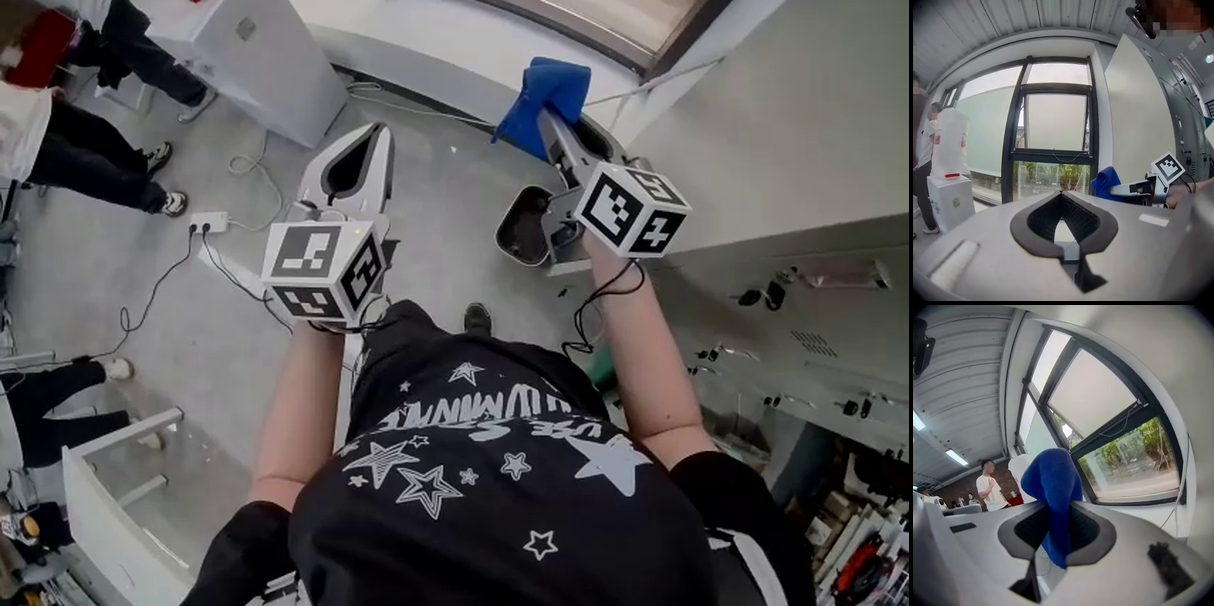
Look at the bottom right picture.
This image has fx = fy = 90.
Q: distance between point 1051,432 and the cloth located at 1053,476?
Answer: 104 cm
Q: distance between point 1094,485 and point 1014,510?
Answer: 114 cm
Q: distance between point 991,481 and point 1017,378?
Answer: 174 cm
